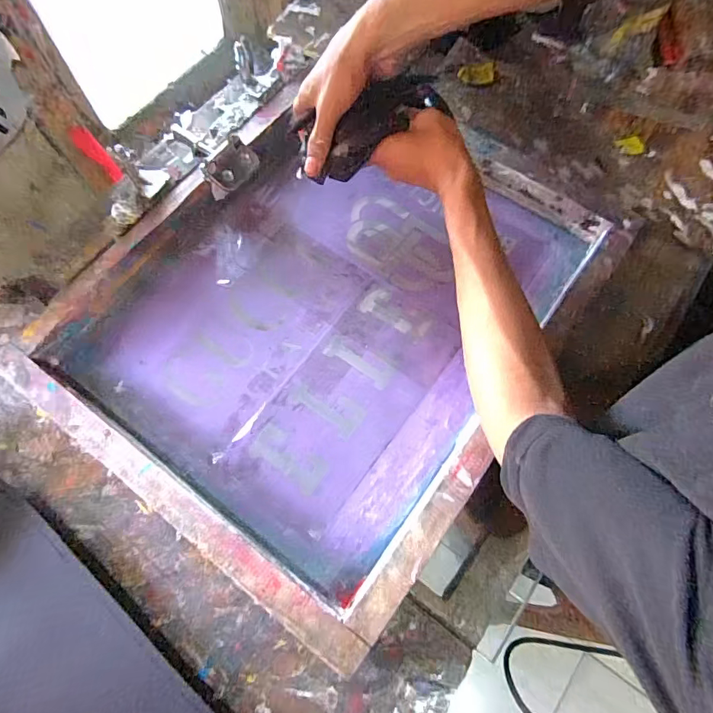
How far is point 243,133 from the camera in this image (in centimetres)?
54.9

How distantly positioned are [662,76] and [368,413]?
2.091 feet

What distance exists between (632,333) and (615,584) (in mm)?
360

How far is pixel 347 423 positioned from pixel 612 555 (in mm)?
270

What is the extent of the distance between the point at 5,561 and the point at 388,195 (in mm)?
579

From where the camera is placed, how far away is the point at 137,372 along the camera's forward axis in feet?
1.573

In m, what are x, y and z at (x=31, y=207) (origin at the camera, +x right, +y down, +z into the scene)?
(-0.419, -0.191, 0.552)

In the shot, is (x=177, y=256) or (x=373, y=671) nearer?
(x=373, y=671)

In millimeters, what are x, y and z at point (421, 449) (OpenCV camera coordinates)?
(65, 96, 456)

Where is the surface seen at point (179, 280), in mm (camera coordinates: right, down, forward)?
(-209, -88, 512)

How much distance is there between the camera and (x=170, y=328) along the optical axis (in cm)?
49.9

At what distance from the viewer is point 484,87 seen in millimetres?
647

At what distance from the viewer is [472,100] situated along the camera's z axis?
2.097 feet

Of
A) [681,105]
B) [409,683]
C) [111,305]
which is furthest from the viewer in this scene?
[681,105]

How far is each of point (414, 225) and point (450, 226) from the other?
14.7 centimetres

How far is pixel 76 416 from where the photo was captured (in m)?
0.418

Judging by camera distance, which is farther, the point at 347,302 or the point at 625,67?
the point at 625,67

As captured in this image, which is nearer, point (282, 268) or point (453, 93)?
point (282, 268)

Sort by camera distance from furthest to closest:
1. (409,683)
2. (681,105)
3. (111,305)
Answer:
1. (681,105)
2. (111,305)
3. (409,683)

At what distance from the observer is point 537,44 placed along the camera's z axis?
67.5cm

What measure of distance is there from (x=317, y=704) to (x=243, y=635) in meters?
0.086

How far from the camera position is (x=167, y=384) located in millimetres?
477

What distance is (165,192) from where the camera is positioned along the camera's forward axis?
20.43 inches
